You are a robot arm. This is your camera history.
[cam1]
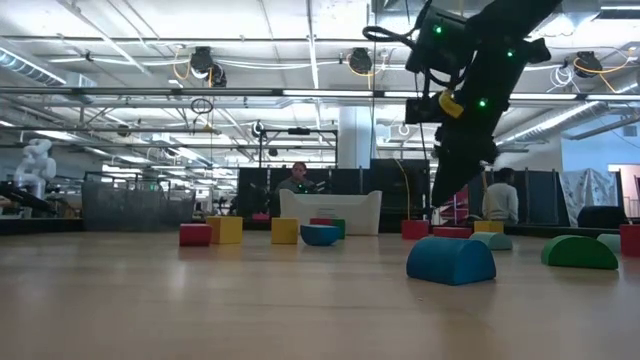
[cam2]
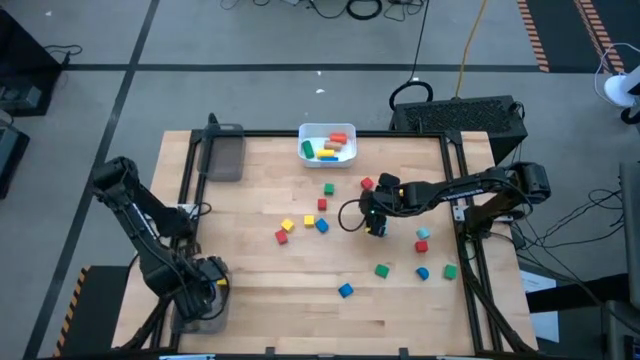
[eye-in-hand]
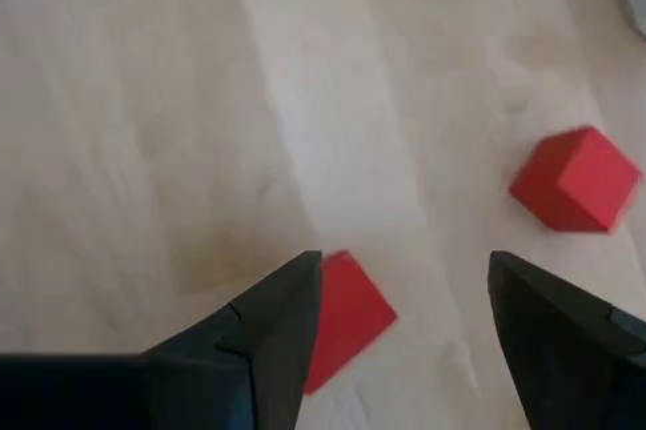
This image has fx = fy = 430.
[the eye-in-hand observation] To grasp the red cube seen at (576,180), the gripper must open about 40 millimeters.
